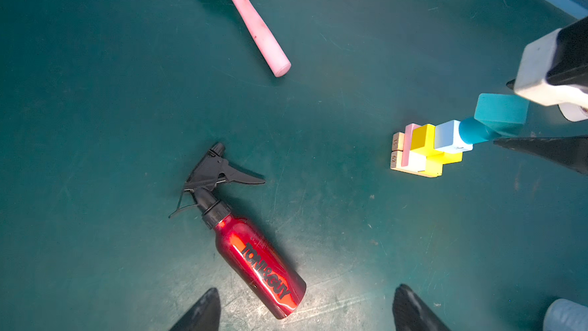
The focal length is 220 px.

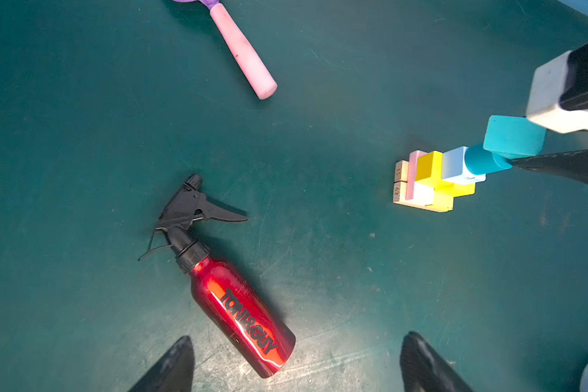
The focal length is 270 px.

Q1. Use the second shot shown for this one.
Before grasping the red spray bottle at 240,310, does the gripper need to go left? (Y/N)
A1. Y

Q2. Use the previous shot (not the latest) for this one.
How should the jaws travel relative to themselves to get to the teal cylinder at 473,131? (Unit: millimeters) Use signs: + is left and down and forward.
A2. -187, -14, 174

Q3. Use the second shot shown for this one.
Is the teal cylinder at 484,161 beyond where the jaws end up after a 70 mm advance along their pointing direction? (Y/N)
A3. Y

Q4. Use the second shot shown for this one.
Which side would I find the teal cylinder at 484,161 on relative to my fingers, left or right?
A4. right

